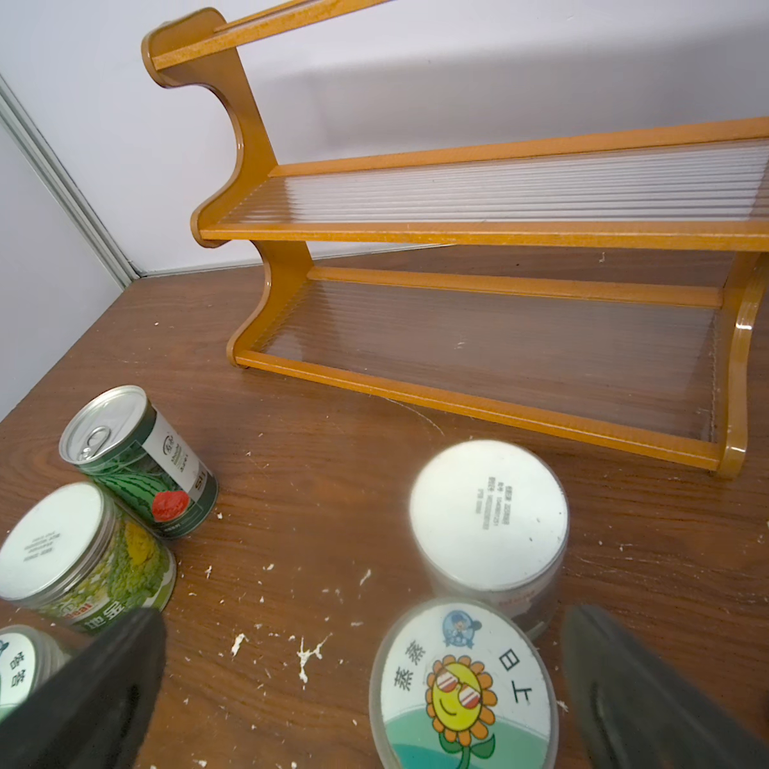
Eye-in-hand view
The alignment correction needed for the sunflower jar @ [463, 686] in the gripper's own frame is 0.055 meters to the right and 0.117 meters down.
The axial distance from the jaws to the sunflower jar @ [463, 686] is 0.059 meters.
